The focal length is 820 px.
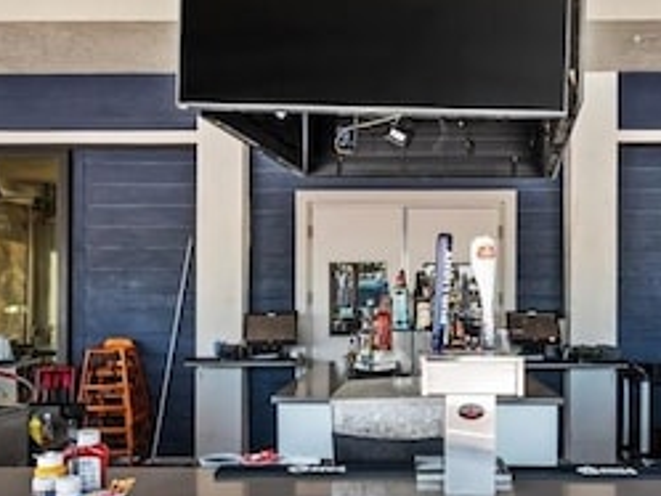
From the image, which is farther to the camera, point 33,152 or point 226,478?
point 33,152

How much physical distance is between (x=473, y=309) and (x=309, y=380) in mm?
1162

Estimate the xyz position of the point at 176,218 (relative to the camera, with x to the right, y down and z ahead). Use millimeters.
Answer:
(-1247, -224, 6903)

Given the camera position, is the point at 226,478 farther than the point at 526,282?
No

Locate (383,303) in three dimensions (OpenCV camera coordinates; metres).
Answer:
(0.42, 0.44, 6.23)

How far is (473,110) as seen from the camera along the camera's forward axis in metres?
2.18

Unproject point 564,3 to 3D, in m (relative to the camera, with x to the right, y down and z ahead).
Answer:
(0.63, -0.64, 2.18)

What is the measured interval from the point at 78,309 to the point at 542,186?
399cm

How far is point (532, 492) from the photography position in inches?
72.5

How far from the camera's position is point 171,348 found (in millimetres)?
6853

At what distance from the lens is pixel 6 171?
23.7 feet

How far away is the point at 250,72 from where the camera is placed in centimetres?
222

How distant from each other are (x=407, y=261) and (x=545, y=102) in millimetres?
4565

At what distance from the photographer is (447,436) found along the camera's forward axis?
185cm

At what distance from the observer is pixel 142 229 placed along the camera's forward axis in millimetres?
6939

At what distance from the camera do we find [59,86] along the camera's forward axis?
22.7ft

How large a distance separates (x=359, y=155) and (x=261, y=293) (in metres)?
2.94

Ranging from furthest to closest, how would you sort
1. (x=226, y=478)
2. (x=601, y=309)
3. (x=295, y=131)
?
(x=601, y=309) > (x=295, y=131) > (x=226, y=478)

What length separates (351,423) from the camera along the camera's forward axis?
281 centimetres

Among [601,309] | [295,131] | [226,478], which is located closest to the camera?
[226,478]

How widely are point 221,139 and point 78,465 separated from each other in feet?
17.3

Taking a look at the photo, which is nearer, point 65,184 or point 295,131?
point 295,131

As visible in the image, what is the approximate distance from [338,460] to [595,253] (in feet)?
14.3
